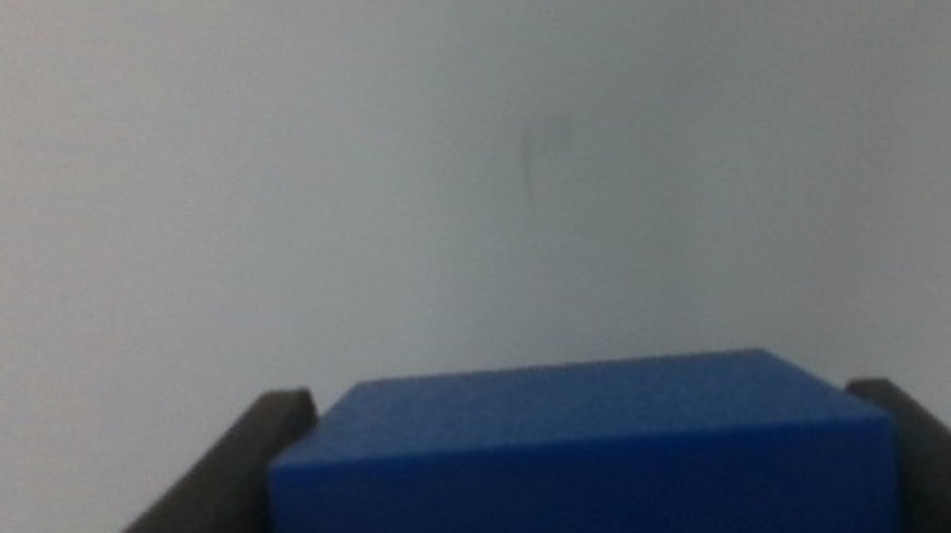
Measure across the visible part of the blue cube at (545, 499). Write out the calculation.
Real size ~ 5.4 cm
Endpoints: (271, 499), (896, 499)
Apparent size = 896 - 271 = 625 px
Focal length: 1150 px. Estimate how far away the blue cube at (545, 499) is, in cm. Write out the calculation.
Depth = focal length * real size / apparent size = 1150 * 5.4 / 625 = 9.9 cm
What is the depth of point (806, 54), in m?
0.184
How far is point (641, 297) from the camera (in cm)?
18.2
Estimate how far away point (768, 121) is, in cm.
18.3
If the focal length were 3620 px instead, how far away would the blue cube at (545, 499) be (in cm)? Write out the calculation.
Depth = focal length * real size / apparent size = 3620 * 5.4 / 625 = 31.3 cm
